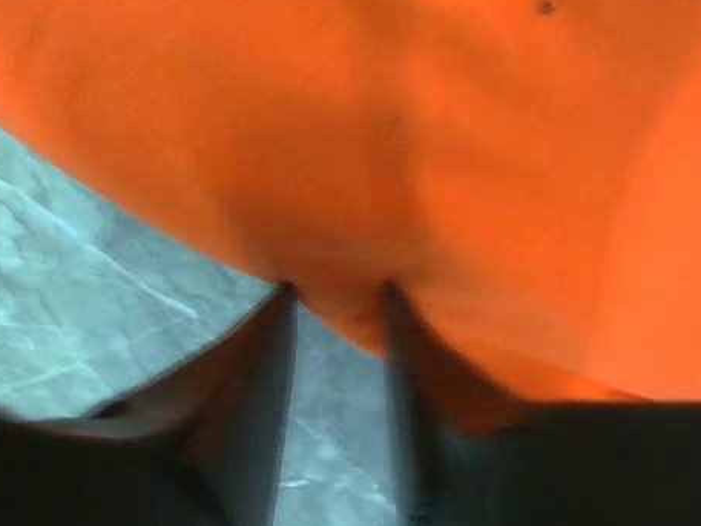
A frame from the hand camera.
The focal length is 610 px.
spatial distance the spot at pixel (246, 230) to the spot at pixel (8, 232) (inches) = 2.0
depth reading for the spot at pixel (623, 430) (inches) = 1.3
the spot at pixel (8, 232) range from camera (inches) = 5.2
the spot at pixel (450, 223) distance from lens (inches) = 5.3
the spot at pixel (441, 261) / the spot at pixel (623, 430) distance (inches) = 4.2
